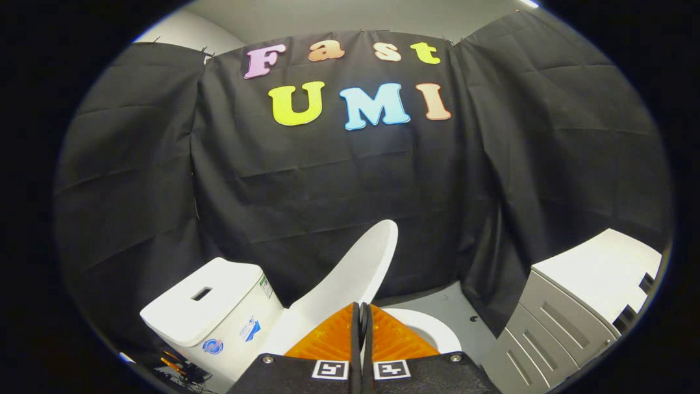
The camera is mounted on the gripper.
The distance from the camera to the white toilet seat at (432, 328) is 36 centimeters.
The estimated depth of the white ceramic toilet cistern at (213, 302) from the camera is 33 centimeters.
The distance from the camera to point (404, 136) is 116 centimeters.
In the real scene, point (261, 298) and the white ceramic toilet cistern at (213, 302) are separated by 14 centimeters, point to point.
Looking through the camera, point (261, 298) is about 45 centimeters away.
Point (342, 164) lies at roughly 114 centimeters from the camera.
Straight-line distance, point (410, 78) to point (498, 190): 97 centimeters.
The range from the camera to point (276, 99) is 109 centimeters.
